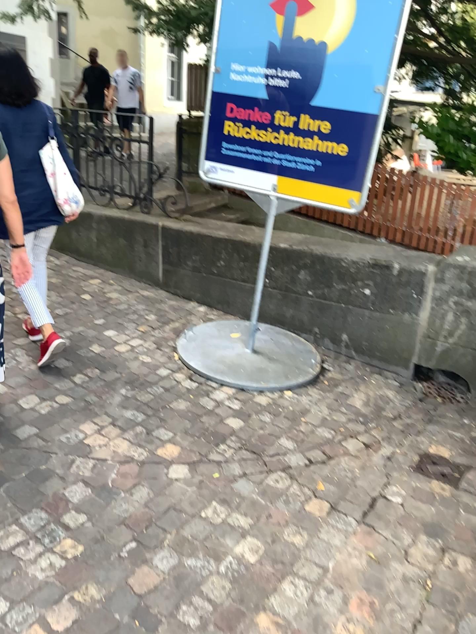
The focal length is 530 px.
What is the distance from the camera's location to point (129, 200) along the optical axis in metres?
4.54

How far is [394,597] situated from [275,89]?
249 cm

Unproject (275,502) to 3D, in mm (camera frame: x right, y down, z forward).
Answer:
(155, 782, 2141)

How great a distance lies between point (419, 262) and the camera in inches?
129

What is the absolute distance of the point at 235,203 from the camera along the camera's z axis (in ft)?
14.7

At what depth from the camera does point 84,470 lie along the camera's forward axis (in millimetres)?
2217

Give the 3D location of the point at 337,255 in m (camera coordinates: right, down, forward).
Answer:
(0.67, -0.37, 3.52)

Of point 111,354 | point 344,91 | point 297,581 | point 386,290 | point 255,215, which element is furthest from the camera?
point 255,215

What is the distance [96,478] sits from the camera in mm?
2180

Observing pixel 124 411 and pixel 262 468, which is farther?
pixel 124 411

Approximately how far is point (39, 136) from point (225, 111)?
1058mm

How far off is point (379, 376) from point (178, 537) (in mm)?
1902

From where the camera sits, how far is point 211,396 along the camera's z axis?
9.48 feet

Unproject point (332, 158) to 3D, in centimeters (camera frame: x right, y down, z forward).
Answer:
(52, -82, 286)

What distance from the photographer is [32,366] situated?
9.72 ft

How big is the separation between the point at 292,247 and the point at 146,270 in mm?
1344

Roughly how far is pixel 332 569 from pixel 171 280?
284 cm

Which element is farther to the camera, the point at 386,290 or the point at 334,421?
the point at 386,290

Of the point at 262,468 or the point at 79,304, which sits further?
the point at 79,304

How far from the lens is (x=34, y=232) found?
100 inches

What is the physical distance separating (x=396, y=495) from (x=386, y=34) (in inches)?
84.6

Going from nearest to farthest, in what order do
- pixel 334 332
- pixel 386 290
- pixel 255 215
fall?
pixel 386 290
pixel 334 332
pixel 255 215

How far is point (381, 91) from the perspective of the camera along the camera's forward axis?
2.66m
